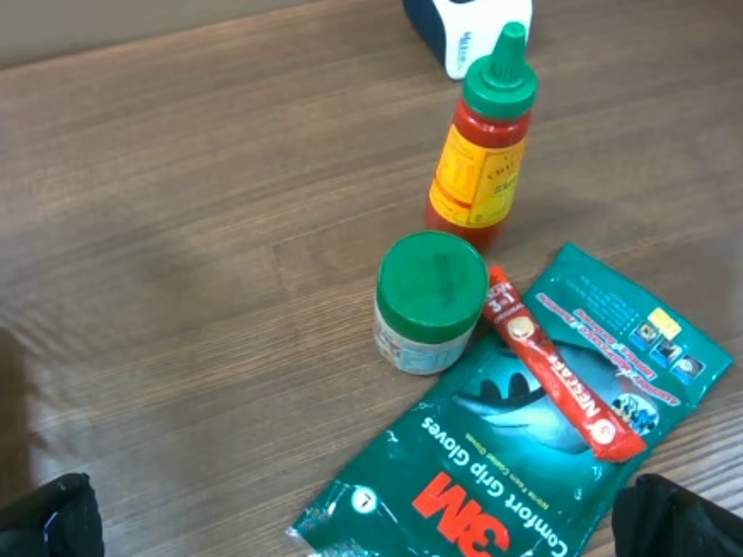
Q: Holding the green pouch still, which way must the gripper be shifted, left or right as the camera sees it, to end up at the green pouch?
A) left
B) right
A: B)
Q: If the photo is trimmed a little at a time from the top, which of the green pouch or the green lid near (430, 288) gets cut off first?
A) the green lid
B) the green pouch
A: A)
